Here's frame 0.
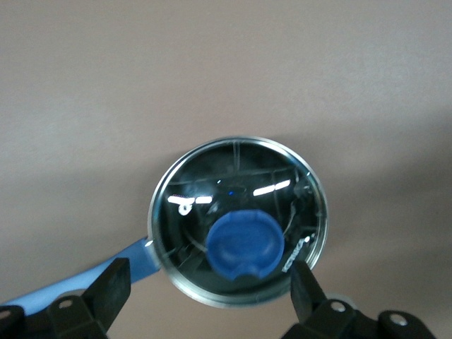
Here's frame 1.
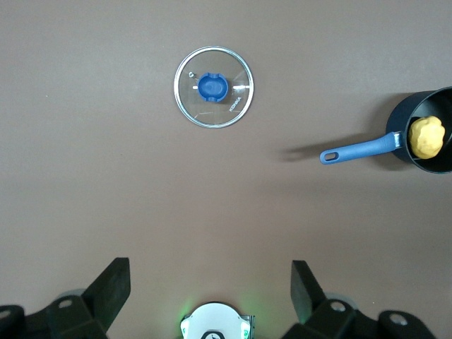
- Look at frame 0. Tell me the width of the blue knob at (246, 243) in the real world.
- I'd estimate 6.0 centimeters.
